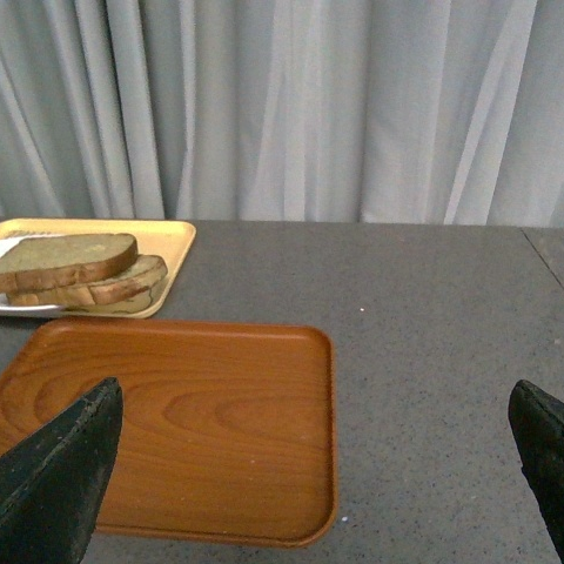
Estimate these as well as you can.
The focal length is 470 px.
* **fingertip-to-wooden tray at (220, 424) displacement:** 2.2 inches left; 8.9 inches down; 8.1 inches forward
